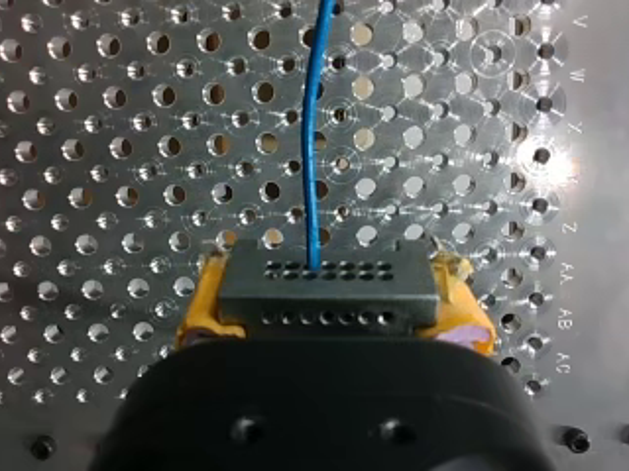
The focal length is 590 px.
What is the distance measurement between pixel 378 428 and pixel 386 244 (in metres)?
0.178

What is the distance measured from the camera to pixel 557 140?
0.235 meters

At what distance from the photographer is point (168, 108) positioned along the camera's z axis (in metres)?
0.241

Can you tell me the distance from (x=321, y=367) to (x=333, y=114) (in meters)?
0.170

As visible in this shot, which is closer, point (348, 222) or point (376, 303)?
point (376, 303)

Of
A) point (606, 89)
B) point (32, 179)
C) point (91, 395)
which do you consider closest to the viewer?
point (606, 89)

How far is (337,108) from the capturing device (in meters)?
0.239

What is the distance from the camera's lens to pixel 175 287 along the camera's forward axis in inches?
10.15

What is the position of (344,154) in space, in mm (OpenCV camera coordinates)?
(12, -33, 241)

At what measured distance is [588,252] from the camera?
24.3cm

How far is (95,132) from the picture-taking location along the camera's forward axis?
0.245 metres

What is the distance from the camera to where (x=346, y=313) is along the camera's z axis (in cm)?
11.5

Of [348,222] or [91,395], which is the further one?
[91,395]

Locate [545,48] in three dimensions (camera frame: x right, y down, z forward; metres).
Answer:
(0.089, -0.073, 0.228)

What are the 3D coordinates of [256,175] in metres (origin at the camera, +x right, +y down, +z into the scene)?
(-0.024, -0.025, 0.245)

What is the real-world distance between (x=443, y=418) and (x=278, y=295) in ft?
0.160

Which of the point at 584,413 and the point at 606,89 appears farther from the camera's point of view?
the point at 584,413

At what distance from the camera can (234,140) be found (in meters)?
0.243

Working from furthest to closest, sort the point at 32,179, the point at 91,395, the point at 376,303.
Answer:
the point at 91,395 → the point at 32,179 → the point at 376,303

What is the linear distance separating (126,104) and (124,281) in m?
0.075

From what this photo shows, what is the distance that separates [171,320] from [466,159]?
144 mm

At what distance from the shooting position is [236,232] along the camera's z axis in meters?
0.251

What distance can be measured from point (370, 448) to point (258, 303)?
50 mm
